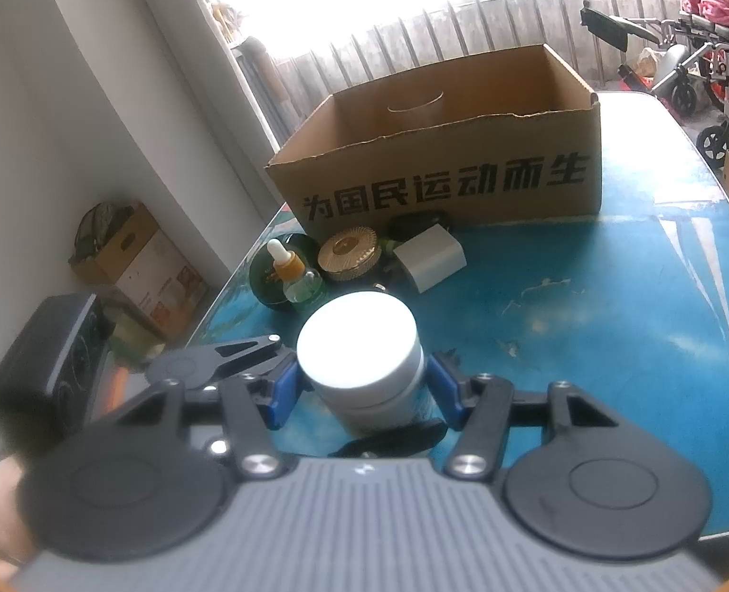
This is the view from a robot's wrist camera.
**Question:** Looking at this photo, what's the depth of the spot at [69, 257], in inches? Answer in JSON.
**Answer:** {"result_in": 46.9}

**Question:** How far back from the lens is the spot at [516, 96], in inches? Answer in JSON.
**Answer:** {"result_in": 15.3}

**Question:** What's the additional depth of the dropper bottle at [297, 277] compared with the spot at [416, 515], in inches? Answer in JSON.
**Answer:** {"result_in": 9.0}

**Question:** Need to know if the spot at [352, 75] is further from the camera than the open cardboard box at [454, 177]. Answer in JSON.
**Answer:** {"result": true}

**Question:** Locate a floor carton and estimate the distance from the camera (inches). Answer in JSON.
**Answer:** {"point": [145, 263], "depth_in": 47.4}

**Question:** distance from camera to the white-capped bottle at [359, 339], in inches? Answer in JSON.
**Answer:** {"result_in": 5.0}

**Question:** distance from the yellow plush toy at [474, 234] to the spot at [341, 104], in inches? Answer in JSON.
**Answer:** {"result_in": null}

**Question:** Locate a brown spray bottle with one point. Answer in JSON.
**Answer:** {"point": null}

